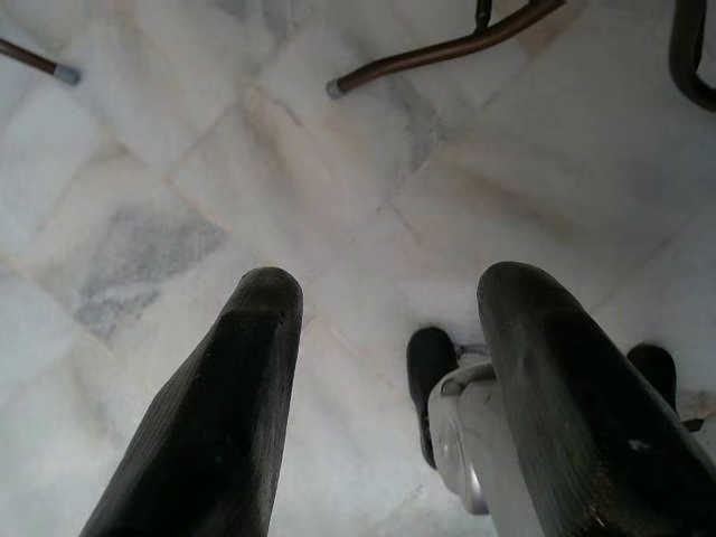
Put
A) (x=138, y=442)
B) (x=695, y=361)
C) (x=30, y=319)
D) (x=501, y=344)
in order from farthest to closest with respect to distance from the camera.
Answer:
(x=30, y=319), (x=695, y=361), (x=501, y=344), (x=138, y=442)

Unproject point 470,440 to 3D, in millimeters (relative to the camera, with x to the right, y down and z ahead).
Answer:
(62, 99, 259)

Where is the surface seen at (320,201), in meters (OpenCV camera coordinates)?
(-0.060, -0.094, 0.655)

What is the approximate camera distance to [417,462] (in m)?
0.62

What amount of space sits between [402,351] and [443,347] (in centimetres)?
6.2

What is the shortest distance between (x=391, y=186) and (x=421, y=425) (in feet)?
1.09

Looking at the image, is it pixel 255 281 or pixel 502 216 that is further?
pixel 502 216

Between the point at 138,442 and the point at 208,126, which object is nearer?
the point at 138,442

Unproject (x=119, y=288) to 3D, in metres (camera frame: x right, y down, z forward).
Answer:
(-0.358, 0.030, 0.669)

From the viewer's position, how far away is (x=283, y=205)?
0.66 meters

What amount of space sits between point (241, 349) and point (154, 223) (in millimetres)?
673

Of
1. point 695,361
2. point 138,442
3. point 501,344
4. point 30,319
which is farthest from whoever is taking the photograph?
point 30,319

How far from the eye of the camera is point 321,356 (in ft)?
2.11

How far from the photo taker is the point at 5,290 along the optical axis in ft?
2.25

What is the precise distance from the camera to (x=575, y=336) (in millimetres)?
71

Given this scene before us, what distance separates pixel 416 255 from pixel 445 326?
4.17 inches

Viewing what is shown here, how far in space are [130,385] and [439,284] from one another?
0.47 m

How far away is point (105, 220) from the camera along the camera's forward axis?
67.7cm

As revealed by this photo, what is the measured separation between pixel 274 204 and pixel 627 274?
49.9cm

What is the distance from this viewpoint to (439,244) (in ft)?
2.10

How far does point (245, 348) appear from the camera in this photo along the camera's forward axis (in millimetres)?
67

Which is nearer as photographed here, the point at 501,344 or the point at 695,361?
the point at 501,344

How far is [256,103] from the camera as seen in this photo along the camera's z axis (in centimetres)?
67.1
